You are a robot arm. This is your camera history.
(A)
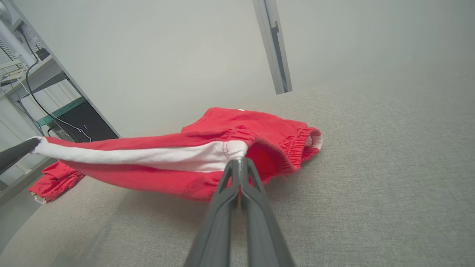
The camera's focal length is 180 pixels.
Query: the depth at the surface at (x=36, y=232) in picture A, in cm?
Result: Approx. 36.9 cm.
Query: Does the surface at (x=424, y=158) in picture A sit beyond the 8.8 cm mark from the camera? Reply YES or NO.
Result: YES.
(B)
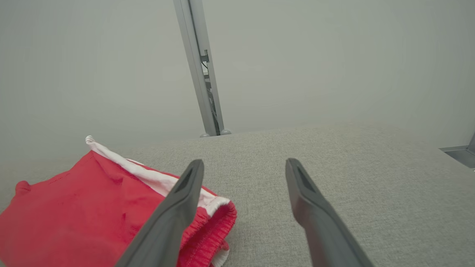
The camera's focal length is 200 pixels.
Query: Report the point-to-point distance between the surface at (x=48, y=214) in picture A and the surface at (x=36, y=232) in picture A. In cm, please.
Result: Approx. 4.4 cm.
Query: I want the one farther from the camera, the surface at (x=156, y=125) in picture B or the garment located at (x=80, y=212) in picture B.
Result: The surface at (x=156, y=125) in picture B.
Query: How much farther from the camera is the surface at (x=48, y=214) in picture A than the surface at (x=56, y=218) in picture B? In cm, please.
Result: 19.4 cm.
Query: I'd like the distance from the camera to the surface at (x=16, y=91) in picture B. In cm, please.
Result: Approx. 64.4 cm.
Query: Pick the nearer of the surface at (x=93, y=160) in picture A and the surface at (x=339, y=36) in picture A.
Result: The surface at (x=93, y=160) in picture A.
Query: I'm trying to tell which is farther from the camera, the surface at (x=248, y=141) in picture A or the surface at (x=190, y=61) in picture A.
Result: The surface at (x=190, y=61) in picture A.
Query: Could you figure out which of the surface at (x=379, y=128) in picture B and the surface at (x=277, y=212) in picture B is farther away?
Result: The surface at (x=379, y=128) in picture B.
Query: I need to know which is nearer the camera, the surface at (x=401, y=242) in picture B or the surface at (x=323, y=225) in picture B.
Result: The surface at (x=323, y=225) in picture B.
